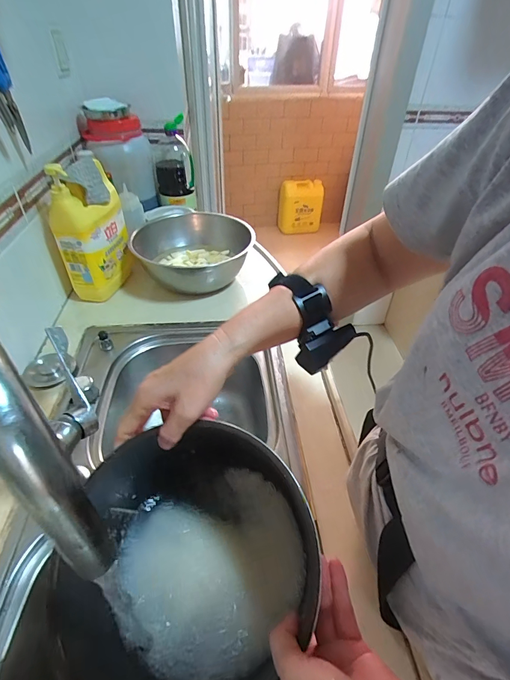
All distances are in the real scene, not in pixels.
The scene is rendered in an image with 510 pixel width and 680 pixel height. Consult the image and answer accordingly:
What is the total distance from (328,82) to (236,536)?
2558 millimetres

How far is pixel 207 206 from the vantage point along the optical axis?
2.20m

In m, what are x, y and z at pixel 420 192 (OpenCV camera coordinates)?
(0.139, -0.124, 0.301)

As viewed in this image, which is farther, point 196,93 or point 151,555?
point 196,93

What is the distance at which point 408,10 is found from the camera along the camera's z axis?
3.586 feet

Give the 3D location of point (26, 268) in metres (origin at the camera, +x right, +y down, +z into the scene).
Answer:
(-0.435, -0.135, 0.679)

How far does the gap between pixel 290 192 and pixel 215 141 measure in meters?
0.62

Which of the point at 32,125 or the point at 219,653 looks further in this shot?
the point at 32,125

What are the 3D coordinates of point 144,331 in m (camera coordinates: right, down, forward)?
(-0.230, -0.018, 0.740)

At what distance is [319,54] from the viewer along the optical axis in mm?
2089

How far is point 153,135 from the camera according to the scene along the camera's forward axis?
0.94 metres

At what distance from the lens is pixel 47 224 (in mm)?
693

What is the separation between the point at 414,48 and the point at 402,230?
1222mm

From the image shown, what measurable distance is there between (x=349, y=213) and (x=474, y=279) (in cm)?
146.4

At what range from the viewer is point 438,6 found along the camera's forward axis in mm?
1086

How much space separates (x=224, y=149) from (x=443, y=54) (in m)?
1.25

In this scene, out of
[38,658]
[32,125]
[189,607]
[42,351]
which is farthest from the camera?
[32,125]

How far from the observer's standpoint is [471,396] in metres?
0.23

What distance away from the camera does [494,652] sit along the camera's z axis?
0.841 feet

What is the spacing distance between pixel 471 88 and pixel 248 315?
1482mm

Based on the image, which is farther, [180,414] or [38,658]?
[38,658]

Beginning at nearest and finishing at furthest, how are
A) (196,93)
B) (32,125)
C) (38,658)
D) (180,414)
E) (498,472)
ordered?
(498,472) < (180,414) < (38,658) < (32,125) < (196,93)

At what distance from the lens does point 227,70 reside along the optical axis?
210.7 cm
